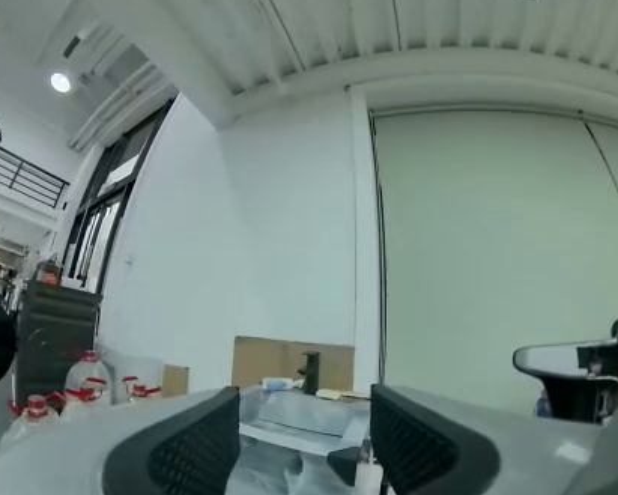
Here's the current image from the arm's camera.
Q1. For point (342,217) and point (154,91), whose distance to the camera is larger?
A1. point (154,91)

Q2. Going by depth from the camera, is point (307,306) the nearer one relative to point (170,277)? Write 1 for yes and 0 for no.
A2. 1

Q3. Can you estimate how far point (256,370) is from point (170,277)? Use centimeters. No need to be exact. Just the number.
A3. 95

Q4. How far would I have to move to get from point (154,91) to point (307,306) in a straight line? Use centimeters. No need to be exact. Just the number.
A4. 494

Q5. Compute the depth difference, point (212,337) minus point (256,370). Use centimeters. No need to be exact. Just the number.
A5. 19

Q6. Based on this photo, what's the distance between point (212,337) and point (342,217)? Use centimeters. No need to be exact. Just the number.
A6. 97

